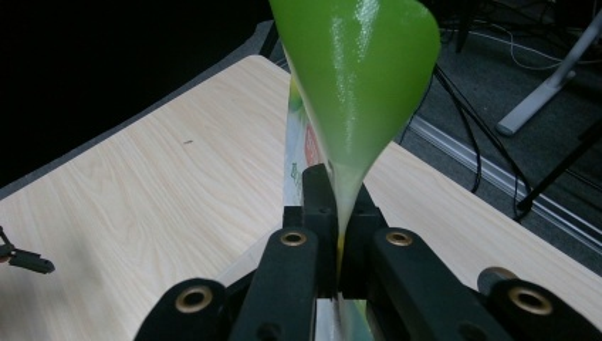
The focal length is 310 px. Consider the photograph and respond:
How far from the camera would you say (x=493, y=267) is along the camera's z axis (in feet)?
1.119

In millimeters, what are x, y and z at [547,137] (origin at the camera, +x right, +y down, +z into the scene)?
(938, -130, 1157)

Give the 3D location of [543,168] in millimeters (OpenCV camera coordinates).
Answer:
(863, -11, 1083)

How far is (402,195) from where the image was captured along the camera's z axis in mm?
402

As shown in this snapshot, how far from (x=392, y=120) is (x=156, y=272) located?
0.375 meters

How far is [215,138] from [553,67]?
5.227 ft

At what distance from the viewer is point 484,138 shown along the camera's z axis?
118.0 centimetres

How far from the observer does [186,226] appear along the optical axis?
0.402 meters

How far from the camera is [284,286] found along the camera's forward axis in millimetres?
58

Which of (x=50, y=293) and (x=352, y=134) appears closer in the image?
(x=352, y=134)

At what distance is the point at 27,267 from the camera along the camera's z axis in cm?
33.2

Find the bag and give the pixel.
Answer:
(355, 78)

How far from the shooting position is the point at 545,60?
4.576 feet

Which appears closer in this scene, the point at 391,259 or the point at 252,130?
the point at 391,259

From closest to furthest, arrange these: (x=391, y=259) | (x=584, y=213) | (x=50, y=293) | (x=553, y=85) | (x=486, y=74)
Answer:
(x=391, y=259) → (x=50, y=293) → (x=584, y=213) → (x=553, y=85) → (x=486, y=74)

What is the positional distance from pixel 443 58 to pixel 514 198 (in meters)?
0.762

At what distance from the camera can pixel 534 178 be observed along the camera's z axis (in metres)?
1.064

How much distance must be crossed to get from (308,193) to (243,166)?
1.216ft
